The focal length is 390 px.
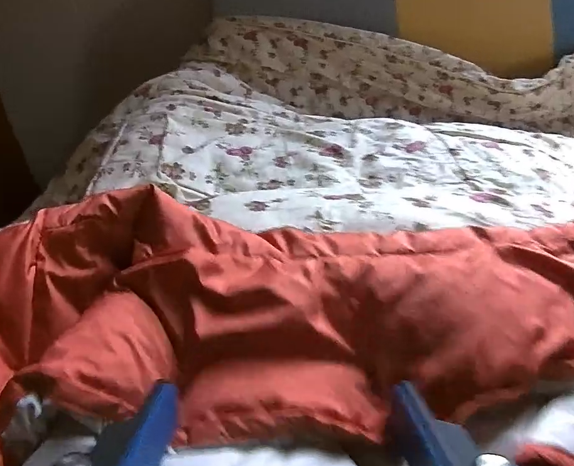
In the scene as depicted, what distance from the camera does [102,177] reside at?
379 millimetres

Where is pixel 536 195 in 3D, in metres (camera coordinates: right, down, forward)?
(0.248, -0.047, 0.330)

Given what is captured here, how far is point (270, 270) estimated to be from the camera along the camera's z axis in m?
0.14

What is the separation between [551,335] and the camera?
0.12m

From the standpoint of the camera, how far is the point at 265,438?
0.10 meters

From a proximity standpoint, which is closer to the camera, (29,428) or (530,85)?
(29,428)

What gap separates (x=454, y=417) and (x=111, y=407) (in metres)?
0.11

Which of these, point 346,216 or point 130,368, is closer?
point 130,368

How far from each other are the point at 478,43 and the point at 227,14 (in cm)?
52.2

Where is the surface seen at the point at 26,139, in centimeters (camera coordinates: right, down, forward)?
(-103.1, -41.6, 127.6)

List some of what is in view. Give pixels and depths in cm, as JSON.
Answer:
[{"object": "orange puffy jacket", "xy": [348, 312], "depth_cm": 13.1}, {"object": "floral quilt", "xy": [348, 167], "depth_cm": 40.4}]

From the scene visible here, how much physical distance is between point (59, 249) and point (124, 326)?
2.49 inches

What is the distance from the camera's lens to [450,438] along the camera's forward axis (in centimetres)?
7.8

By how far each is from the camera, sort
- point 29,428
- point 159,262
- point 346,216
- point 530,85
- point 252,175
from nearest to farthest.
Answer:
point 29,428 → point 159,262 → point 346,216 → point 252,175 → point 530,85

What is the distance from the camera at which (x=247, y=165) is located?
412mm

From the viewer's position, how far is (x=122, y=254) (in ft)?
0.53

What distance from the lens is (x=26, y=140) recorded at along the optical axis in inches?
50.36

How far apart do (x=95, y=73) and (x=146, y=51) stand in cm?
21.1
